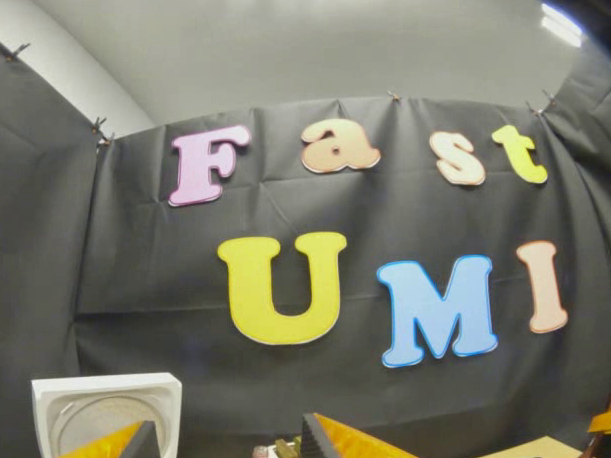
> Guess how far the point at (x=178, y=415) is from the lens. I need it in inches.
16.2 in
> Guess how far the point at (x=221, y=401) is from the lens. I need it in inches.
27.7 in
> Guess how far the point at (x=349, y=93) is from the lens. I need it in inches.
96.6 in
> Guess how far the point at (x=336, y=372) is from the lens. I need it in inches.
29.6 in
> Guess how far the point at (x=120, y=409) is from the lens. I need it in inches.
13.3 in
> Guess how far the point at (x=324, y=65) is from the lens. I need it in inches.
85.0 in
